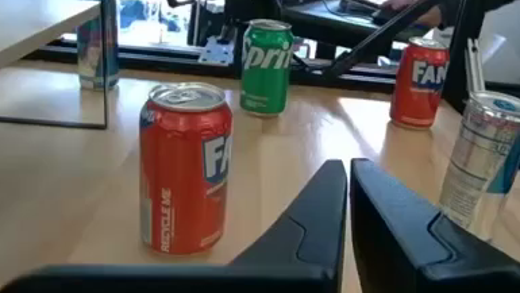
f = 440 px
How far forward of the tool tip is the slim can at pixel 497,122, along the tool axis in centimeters? Round it. Write numbers in words. Twenty-one centimetres
whats the distance to the red can at pixel 185,116 from the gripper fingers
Give it in centimeters. Round it. Write numbers in words. Twenty centimetres
Should you shift left or right to be lined up with the slim can at pixel 497,122? Right
